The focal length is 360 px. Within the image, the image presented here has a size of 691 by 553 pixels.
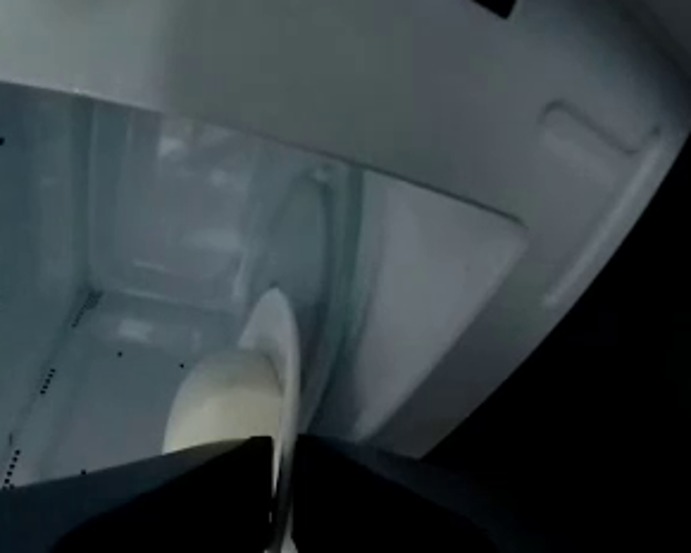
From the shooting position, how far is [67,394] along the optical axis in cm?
24.6

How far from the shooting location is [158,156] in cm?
28.6

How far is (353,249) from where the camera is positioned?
0.13 metres

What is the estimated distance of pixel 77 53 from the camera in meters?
0.03

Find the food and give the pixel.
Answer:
(220, 406)

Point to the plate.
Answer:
[275,373]

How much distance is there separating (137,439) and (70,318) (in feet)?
0.47

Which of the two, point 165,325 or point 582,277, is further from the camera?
point 165,325

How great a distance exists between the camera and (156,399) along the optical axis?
29.0 cm

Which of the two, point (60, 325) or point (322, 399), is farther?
point (60, 325)

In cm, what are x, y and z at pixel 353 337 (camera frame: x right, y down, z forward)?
(0.3, 2.0, 12.0)

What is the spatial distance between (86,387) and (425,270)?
318 millimetres

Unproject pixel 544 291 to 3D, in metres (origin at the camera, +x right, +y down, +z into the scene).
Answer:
(0.041, 0.003, 0.072)

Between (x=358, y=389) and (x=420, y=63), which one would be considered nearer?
(x=420, y=63)

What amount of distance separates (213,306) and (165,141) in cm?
18.8

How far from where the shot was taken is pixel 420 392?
0.303 ft

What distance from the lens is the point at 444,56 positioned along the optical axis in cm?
3.9

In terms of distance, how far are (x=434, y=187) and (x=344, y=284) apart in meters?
0.08

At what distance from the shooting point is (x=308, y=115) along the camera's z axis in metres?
0.04
